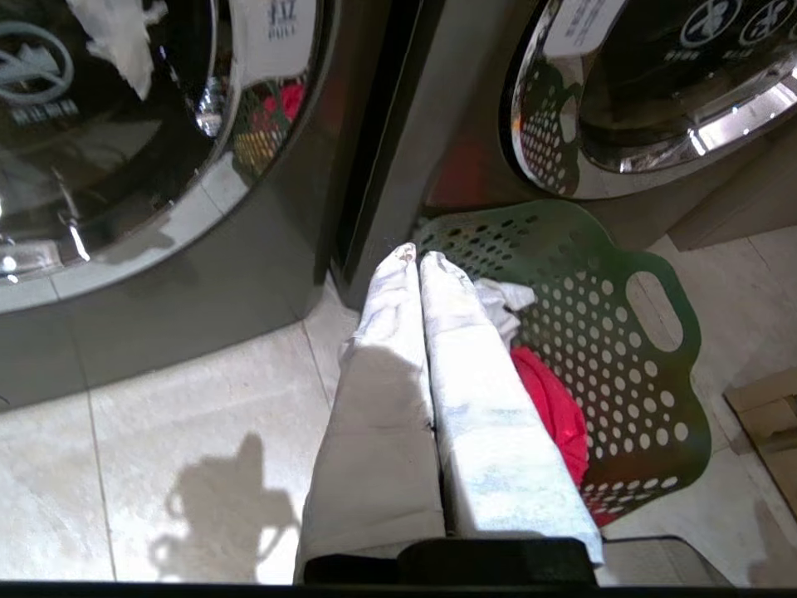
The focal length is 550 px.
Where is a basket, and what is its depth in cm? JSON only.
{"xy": [608, 332], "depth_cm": 69.0}
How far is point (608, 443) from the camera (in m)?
0.712
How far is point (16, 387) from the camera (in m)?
0.682
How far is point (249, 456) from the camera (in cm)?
77.7
